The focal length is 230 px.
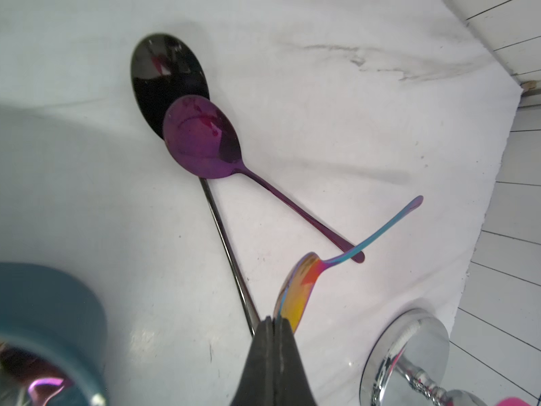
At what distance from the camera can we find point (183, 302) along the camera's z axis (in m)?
0.158

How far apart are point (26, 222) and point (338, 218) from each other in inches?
8.15

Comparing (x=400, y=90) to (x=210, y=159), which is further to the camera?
(x=400, y=90)

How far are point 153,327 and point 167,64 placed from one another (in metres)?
0.149

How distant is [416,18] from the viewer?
0.212m

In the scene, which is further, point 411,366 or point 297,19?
point 411,366

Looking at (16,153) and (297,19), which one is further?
(297,19)

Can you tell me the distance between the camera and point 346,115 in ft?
0.636

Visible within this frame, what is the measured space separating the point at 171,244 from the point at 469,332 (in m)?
0.515

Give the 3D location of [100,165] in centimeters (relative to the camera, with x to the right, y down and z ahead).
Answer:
(-9.3, -1.9, 12.5)

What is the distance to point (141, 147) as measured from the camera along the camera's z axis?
5.20 inches

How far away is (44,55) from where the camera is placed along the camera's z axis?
0.356 feet

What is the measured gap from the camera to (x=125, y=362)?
0.485 ft

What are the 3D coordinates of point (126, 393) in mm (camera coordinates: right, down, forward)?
(-96, 118, 152)

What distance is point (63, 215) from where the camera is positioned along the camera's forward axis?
0.398 feet

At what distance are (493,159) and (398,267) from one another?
0.227 meters

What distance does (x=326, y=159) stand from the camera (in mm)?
192

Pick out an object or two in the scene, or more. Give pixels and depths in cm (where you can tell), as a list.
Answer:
- black spoon (165, 71): 11.2 cm
- purple spoon (204, 137): 12.5 cm
- rainbow spoon (296, 285)
